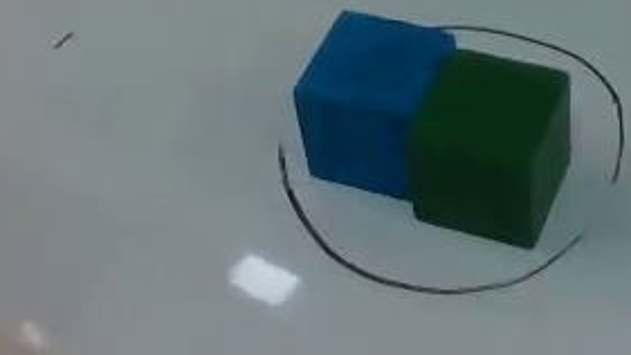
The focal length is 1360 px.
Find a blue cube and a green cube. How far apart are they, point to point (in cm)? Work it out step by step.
Blue cube: at (367, 104), depth ≈ 50.2 cm
Green cube: at (488, 144), depth ≈ 48.1 cm
Difference across the image ≈ 4.5 cm
Depth difference = 50.2 - 48.1 = 2.1 cm
Total distance = √(difference across the image² + depth difference²) = √(4.5² + 2.1²) = 5.0 cm
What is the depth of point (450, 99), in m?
0.498
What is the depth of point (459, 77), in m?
0.507
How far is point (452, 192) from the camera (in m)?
0.504
